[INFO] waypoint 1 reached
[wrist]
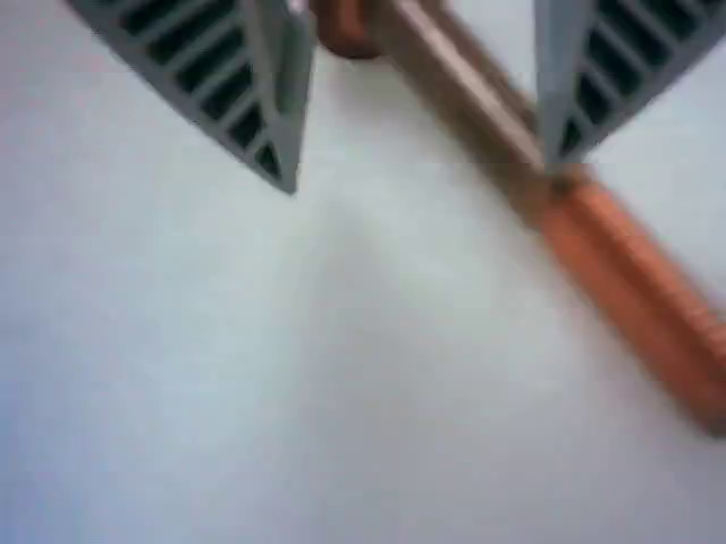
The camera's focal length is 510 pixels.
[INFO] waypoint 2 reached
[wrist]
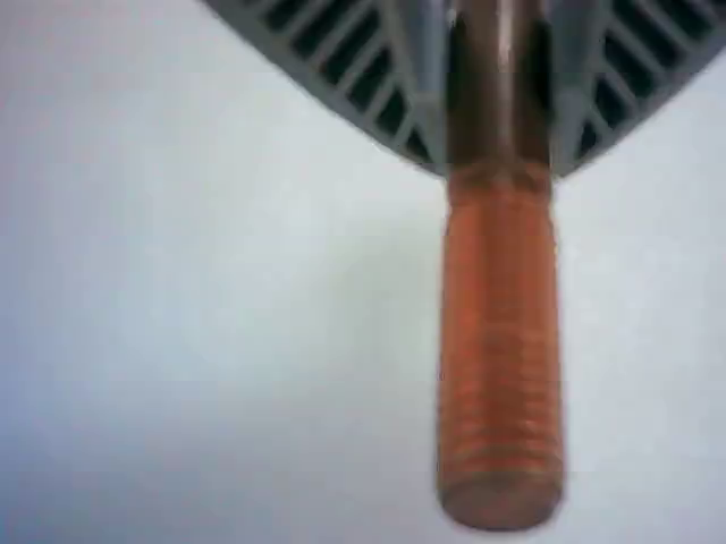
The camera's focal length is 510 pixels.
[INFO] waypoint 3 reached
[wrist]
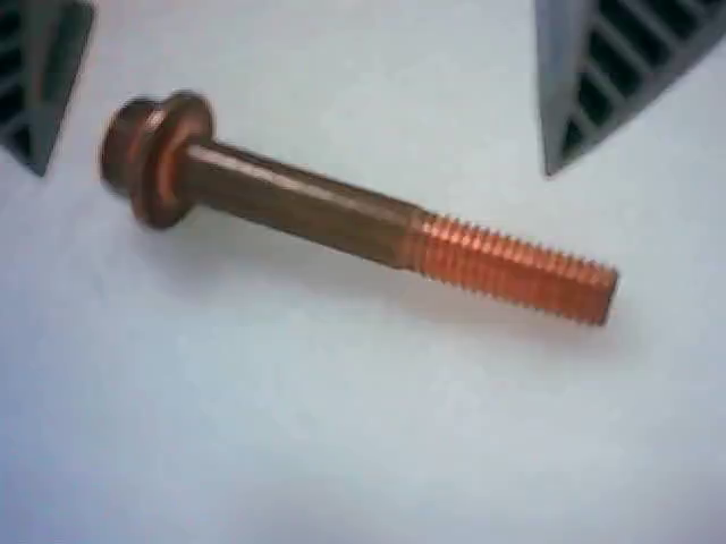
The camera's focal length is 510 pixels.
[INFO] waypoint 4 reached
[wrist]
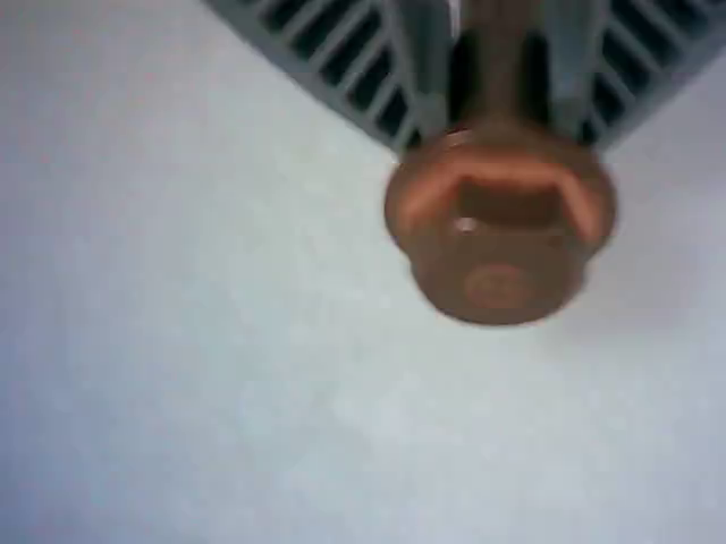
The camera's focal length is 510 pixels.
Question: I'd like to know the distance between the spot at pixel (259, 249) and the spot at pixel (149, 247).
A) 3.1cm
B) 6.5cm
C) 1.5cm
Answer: A) 3.1cm

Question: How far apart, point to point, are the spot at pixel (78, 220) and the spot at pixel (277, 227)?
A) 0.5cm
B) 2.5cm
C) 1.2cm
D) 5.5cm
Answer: D) 5.5cm

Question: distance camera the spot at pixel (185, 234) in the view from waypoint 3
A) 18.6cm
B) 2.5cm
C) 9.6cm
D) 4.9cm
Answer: A) 18.6cm

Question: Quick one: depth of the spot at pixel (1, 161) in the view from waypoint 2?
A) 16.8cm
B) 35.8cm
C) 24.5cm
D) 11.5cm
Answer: A) 16.8cm

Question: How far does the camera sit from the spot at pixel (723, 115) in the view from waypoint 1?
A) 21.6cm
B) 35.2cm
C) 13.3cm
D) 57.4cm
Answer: C) 13.3cm

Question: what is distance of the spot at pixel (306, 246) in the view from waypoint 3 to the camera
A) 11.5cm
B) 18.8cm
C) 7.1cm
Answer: B) 18.8cm

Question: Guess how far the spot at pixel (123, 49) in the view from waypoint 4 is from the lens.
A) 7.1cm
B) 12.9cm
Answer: B) 12.9cm

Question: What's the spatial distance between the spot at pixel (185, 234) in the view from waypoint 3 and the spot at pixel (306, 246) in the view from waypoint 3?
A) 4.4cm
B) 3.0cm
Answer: A) 4.4cm

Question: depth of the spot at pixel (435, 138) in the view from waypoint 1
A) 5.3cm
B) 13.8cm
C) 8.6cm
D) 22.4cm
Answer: B) 13.8cm

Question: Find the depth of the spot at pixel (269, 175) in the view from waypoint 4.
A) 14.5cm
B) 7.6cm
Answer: A) 14.5cm

